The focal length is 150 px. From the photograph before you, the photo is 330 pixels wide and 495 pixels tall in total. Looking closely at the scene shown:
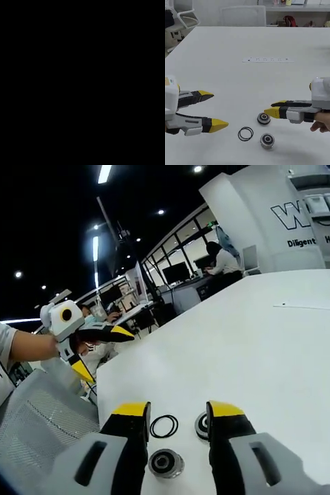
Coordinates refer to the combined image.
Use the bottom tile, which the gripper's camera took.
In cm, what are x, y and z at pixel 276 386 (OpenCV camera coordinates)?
(16.0, 8.2, 15.4)

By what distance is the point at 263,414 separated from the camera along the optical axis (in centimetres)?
13.2

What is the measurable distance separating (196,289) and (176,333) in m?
1.771

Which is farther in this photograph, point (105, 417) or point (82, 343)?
point (82, 343)

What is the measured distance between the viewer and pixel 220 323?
1.441 ft

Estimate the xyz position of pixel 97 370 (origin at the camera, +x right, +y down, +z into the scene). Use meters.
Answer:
(-0.293, 0.170, 0.562)

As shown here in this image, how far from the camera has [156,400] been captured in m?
0.256

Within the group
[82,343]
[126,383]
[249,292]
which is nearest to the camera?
[82,343]

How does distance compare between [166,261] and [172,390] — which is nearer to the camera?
[172,390]

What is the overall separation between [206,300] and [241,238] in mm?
1941

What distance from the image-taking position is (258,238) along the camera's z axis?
156.2 cm

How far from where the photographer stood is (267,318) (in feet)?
1.064

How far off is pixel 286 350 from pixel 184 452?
0.792ft

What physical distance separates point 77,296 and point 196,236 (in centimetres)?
423.3

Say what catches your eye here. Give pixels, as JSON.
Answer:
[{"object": "rings", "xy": [165, 426]}, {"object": "wheel", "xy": [166, 462]}]

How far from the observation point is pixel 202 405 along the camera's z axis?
20.2 centimetres

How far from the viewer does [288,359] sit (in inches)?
7.08

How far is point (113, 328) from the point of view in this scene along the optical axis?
0.898 feet
